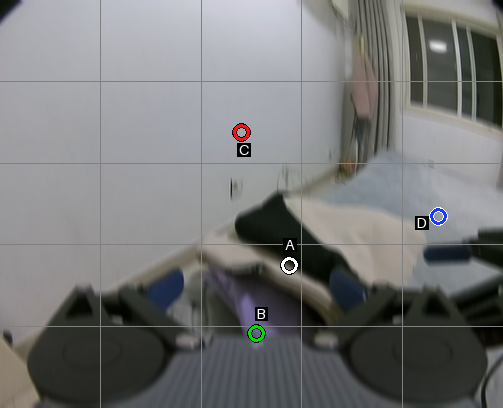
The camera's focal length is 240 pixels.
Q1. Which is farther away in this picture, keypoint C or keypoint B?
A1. keypoint C

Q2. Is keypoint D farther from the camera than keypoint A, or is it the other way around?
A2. keypoint D

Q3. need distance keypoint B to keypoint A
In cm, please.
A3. approx. 6.9 cm

